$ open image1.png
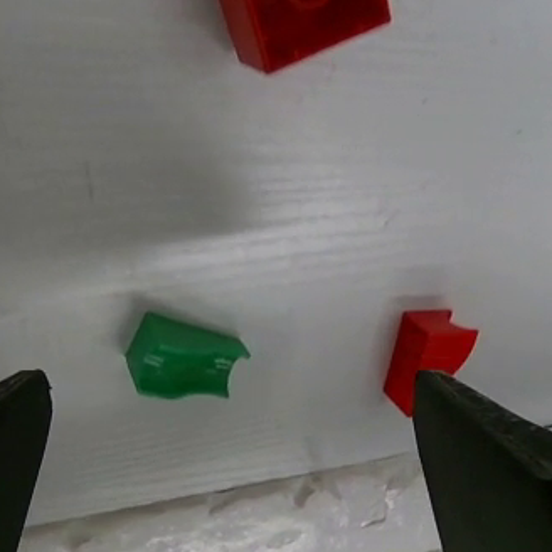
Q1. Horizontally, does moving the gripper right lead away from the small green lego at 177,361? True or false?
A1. true

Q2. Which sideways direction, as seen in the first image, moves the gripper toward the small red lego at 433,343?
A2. right

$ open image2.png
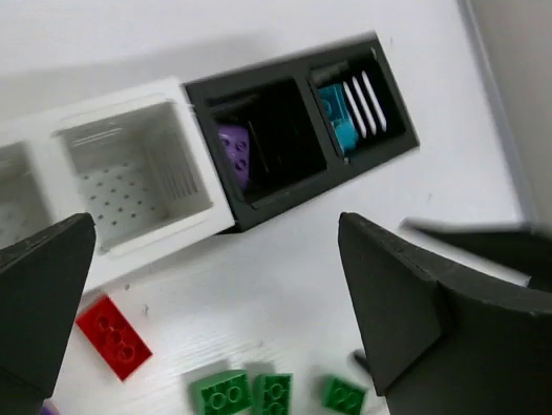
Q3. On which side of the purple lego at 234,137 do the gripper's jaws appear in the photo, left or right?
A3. left

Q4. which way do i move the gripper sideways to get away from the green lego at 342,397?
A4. left

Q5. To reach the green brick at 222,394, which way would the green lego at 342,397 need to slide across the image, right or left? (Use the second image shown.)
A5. left

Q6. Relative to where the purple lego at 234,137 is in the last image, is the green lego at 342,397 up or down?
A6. down

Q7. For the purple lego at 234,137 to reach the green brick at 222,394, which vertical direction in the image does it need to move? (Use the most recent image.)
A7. down

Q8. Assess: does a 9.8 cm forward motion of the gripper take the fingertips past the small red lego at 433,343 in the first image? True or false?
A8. true

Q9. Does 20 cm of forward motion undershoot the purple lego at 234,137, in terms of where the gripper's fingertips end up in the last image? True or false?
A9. false

